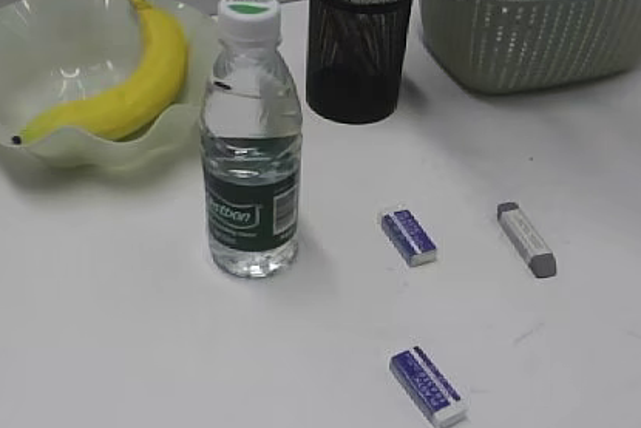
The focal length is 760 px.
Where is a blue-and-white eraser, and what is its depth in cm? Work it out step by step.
Position in the image: (413, 368)
Endpoints: (401, 352), (454, 422)
Size in the image = sqrt((454 - 401)^2 + (422 - 352)^2) = 88 px
True size ≈ 5.0 cm
Distance = focal length * true size / size in the image = 760 * 5.0 / 88 = 43.2 cm
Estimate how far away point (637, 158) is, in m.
0.60
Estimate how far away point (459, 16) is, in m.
0.61
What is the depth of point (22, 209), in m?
0.52
